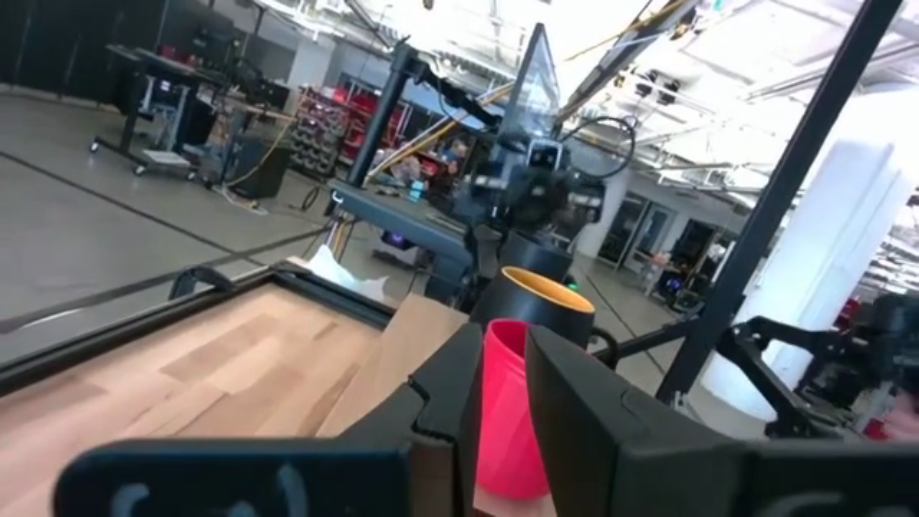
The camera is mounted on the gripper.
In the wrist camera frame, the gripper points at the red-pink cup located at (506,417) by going down.
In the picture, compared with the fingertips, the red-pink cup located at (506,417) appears lower.
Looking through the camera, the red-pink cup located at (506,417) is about 0.270 meters away.
